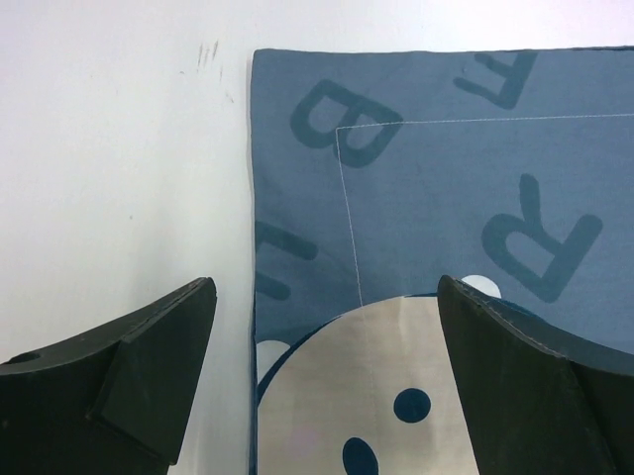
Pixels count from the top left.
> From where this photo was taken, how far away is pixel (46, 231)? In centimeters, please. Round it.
Around 19cm.
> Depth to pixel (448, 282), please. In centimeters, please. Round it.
Around 14cm.
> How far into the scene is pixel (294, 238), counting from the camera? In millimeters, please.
Around 187mm.
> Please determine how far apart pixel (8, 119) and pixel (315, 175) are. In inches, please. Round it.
Around 7in.
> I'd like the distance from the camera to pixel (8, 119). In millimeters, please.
Around 212mm.
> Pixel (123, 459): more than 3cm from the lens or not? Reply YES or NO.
YES.
